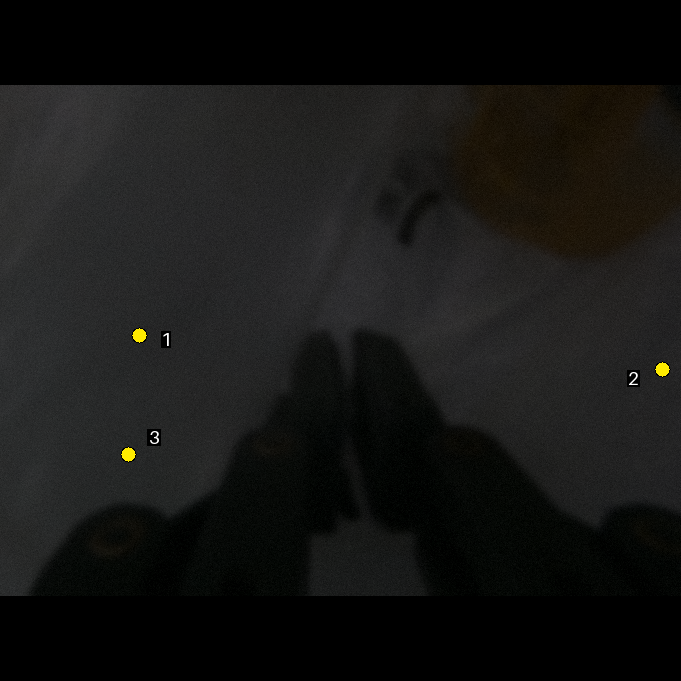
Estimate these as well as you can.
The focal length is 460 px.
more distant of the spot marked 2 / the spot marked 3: The spot marked 3.
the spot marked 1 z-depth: 154 mm.
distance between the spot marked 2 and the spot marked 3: 152 mm.
